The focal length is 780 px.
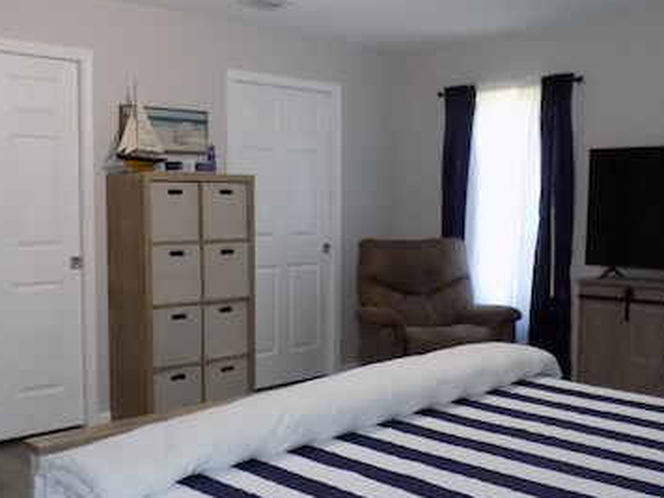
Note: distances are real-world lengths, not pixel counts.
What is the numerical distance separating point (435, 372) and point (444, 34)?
3270 millimetres

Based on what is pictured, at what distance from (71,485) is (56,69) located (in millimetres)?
2858

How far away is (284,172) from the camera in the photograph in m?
5.25

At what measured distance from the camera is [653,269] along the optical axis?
180 inches

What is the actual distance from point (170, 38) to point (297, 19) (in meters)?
0.78

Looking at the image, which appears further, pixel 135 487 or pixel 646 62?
pixel 646 62

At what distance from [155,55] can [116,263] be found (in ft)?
4.03

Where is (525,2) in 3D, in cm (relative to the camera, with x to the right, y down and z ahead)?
(106, -136, 443)

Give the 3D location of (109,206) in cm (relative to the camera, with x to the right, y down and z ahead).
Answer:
(-122, -23, 423)

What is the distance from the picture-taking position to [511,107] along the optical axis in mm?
5281

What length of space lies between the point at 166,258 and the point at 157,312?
286 mm

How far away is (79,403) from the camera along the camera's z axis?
4.25 metres

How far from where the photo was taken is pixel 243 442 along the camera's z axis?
1.94m

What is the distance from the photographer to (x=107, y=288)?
428 cm

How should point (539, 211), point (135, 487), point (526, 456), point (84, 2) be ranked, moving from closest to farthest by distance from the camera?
point (135, 487) < point (526, 456) < point (84, 2) < point (539, 211)

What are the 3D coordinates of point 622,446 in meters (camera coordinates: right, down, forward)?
(0.78, 0.54, 2.16)

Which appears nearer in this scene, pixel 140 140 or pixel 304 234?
pixel 140 140

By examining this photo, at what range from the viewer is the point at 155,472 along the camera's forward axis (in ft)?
5.74

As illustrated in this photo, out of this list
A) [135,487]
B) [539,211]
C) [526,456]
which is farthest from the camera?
[539,211]

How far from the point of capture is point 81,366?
4239 mm

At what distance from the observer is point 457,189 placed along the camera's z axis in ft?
18.0

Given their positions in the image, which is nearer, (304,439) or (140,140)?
(304,439)

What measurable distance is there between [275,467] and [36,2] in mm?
3033
